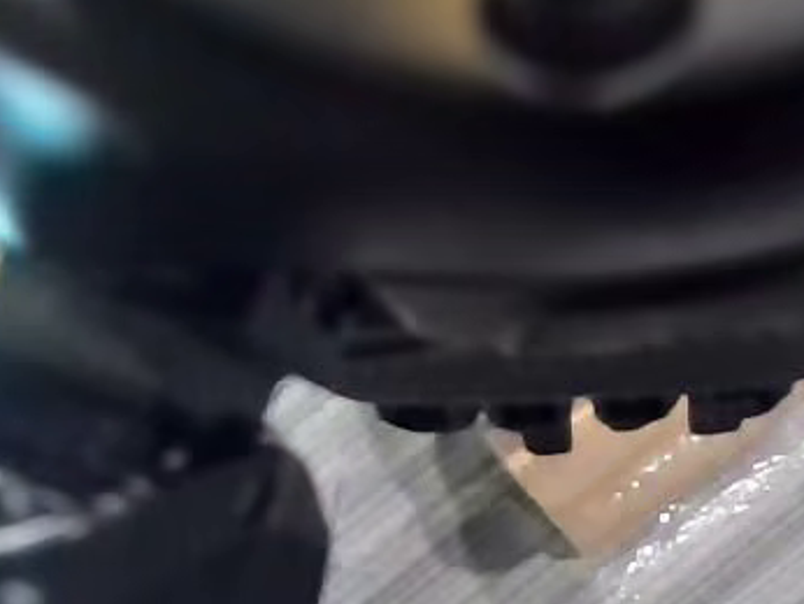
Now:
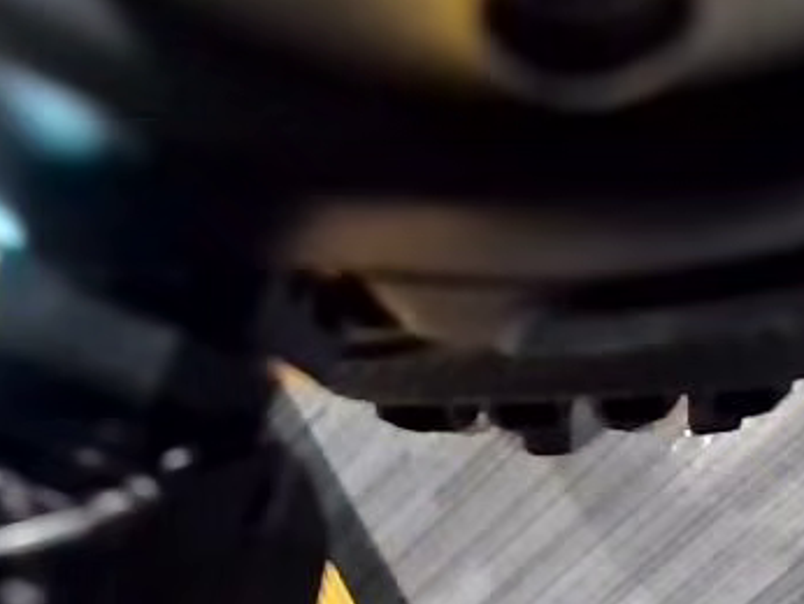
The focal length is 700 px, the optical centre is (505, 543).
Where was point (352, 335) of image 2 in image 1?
on the gripper
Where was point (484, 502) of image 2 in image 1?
out of view
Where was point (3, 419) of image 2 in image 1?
on the gripper
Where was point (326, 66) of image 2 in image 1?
on the gripper
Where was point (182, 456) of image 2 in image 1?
on the gripper
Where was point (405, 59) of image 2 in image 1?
on the gripper
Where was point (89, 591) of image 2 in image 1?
on the gripper
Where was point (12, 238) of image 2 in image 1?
on the gripper
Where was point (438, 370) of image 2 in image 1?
on the gripper
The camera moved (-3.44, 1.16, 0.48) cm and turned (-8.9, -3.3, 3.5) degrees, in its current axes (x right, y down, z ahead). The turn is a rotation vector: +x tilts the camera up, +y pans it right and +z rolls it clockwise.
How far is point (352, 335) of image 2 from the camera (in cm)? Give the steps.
In image 1: it moves with the camera, so can't triangulate
Depth ≈ 6.1 cm
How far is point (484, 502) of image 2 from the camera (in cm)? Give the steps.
In image 1: out of view, so can't triangulate
Depth ≈ 73.0 cm
